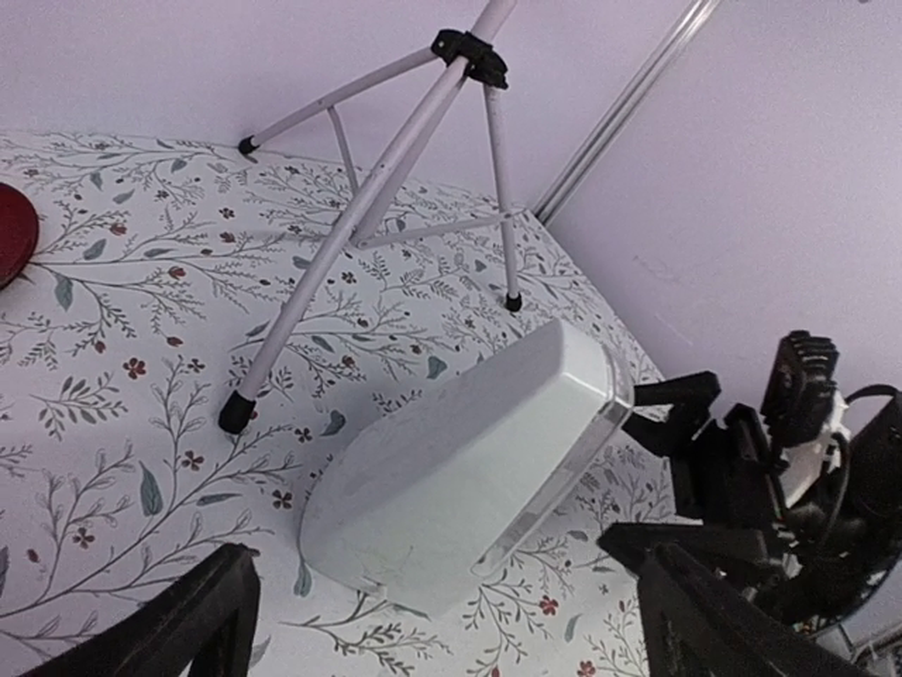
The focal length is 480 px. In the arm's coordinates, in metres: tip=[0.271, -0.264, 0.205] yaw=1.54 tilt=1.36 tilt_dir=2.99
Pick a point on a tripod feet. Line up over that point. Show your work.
Tripod feet: at (236, 412)
Where the gripper would land: (262, 671)
Error right in the picture ≈ -0.056 m
Error up in the picture ≈ 0.147 m
Picture right, in the arm's axes = (cos(yaw), sin(yaw)) = (cos(1.54), sin(1.54)) = (0.031, 1.000)
Picture up, in the arm's axes = (-sin(yaw), cos(yaw)) = (-1.000, 0.031)
Move = error right * picture right + error up * picture up = -0.056 * (0.031, 1.000) + 0.147 * (-1.000, 0.031) = (-0.149, -0.051) m
Goal = tip + move = (0.271, -0.264) + (-0.149, -0.051) = (0.122, -0.315) m
Length of the move = sqrt((-0.149)^2 + (-0.051)^2) = 0.157 m
Lined up before the move (within 0.02 m)? 0.157 >= 0.02, so no
